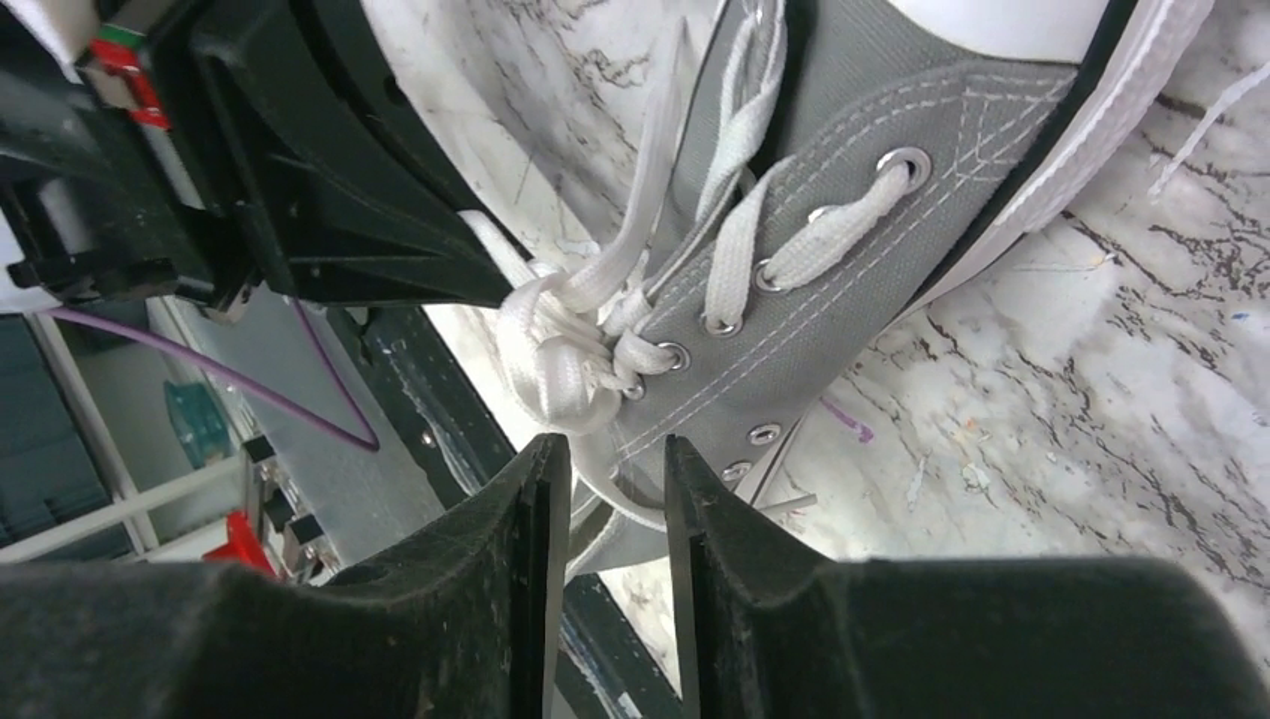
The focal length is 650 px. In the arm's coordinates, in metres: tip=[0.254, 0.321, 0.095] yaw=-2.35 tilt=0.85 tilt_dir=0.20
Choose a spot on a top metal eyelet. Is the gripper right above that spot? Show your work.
Top metal eyelet: at (906, 156)
Spot straight below the gripper: (669, 415)
Error right in the picture ≈ 0.044 m
Error up in the picture ≈ 0.064 m
Picture right, in the arm's axes = (cos(yaw), sin(yaw)) = (cos(-2.35), sin(-2.35)) = (-0.703, -0.711)
Picture up, in the arm's axes = (-sin(yaw), cos(yaw)) = (0.711, -0.703)
Move = error right × picture right + error up × picture up = 0.044 × (-0.703, -0.711) + 0.064 × (0.711, -0.703) = (0.015, -0.076) m
Target = tip + move = (0.254, 0.321) + (0.015, -0.076) = (0.269, 0.245) m
Length of the move = √(0.015² + (-0.076)²) = 0.077 m
Lined up (within 0.02 m)? 0.077 ≥ 0.02, so no
